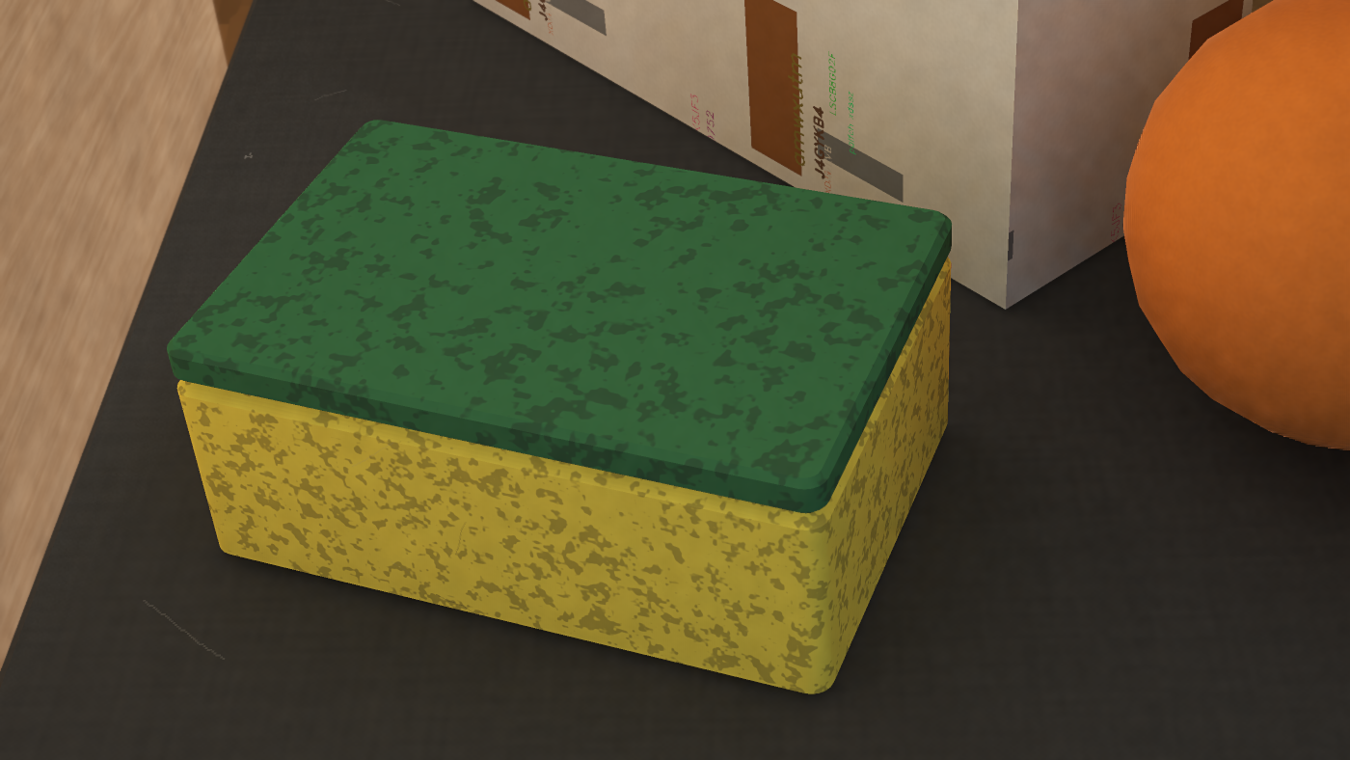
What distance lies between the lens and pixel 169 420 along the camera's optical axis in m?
0.350

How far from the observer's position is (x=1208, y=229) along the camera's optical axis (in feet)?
0.975

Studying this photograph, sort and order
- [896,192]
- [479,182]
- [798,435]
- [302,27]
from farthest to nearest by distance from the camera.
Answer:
[302,27], [896,192], [479,182], [798,435]

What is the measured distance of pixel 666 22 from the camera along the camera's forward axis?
397 millimetres

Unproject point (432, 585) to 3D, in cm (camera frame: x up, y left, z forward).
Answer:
(-2.9, 3.5, 30.8)

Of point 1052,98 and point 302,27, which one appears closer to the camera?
point 1052,98

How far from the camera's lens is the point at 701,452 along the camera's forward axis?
0.898ft

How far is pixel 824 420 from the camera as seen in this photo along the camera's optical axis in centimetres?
27.7

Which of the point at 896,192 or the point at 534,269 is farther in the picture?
the point at 896,192

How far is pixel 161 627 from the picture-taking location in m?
0.313

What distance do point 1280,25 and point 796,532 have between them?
0.103 metres

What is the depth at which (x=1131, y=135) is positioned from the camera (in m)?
0.358

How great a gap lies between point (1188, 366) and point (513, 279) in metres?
0.099

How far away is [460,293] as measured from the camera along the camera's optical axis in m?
0.304

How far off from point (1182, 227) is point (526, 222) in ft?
0.309

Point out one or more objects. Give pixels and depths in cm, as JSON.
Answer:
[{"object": "sponge", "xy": [579, 394], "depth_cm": 28.4}]

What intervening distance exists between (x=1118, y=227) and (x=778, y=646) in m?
0.119

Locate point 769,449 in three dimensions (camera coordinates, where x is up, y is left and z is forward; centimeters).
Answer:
(-0.9, -1.2, 27.3)
